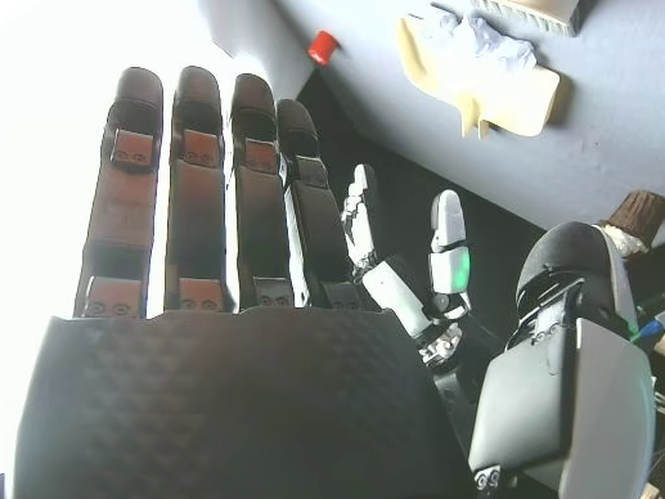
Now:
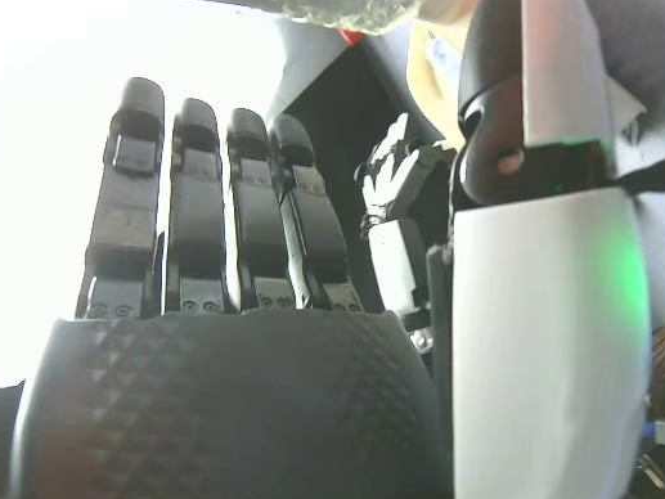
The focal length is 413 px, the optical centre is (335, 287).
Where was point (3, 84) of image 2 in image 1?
[62, 135]
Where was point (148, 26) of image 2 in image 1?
[168, 74]
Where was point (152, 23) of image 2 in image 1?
[171, 72]
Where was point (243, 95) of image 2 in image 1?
hidden
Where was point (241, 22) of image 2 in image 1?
[235, 64]
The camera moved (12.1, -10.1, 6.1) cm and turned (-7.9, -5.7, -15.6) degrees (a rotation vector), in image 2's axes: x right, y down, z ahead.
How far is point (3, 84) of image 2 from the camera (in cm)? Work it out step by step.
Match in image 1: (62, 135)
Lens distortion: too large to triangulate
Estimated depth ~ 36.2 cm
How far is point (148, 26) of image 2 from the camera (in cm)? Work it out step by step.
Match in image 1: (168, 74)
Lens distortion: too large to triangulate
Estimated depth ~ 40.6 cm
